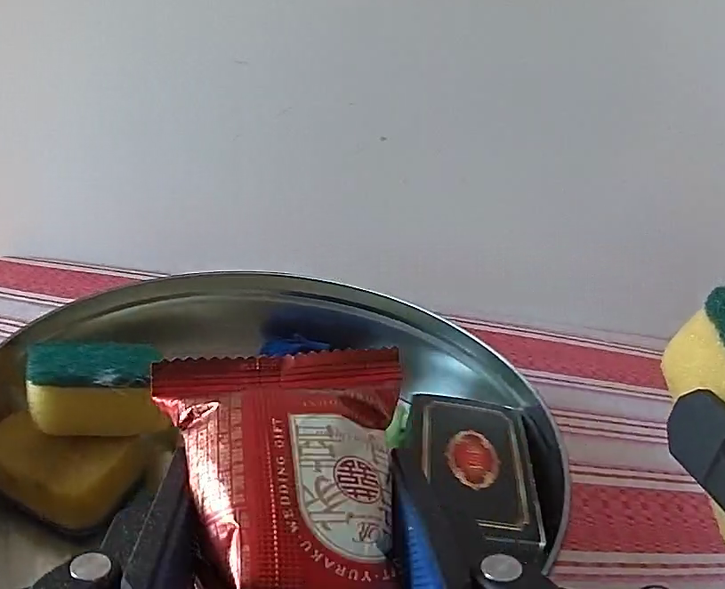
(1) What distance separates the red snack packet at (297, 500) from the camera (inches)?
Solution: 3.5 inches
(2) Tell me how far into the scene point (584, 304) sits, measured from the camera. Give it in inches.
Solution: 17.9 inches
(3) Compare point (86, 584) with the round metal tin at (481, 352): which one is closer to the camera?
Solution: Point (86, 584)
(4) What's the camera depth reading for point (60, 577) (inches)?
Solution: 2.5 inches
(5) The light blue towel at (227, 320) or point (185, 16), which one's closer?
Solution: Not found
